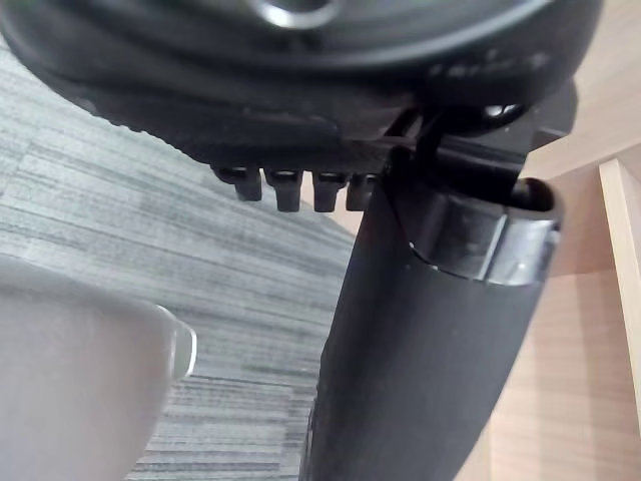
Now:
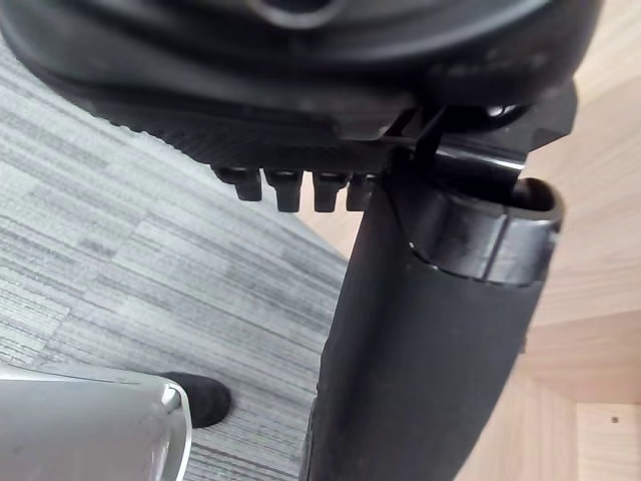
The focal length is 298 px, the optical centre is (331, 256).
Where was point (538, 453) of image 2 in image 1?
hidden
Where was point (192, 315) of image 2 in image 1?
[111, 252]
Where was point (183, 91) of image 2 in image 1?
on the gripper
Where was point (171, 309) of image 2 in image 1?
[84, 248]
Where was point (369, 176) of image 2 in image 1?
on the gripper
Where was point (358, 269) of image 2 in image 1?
on the gripper
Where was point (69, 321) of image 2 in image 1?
out of view
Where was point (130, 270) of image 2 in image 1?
[25, 210]
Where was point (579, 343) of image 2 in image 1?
hidden
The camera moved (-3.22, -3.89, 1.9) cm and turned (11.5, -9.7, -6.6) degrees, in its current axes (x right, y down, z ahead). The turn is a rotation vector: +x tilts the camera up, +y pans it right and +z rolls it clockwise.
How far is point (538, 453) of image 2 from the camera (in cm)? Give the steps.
Match in image 1: hidden, so can't triangulate
Depth ≈ 59.0 cm
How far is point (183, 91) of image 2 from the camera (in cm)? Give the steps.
Match in image 1: it moves with the camera, so can't triangulate
Depth ≈ 4.2 cm
